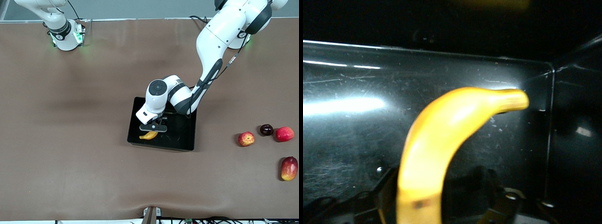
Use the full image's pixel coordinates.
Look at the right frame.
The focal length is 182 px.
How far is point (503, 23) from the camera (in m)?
0.119
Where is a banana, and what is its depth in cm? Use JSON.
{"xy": [438, 144], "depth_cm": 12.1}
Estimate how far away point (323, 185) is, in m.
0.153
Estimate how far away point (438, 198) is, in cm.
12.6
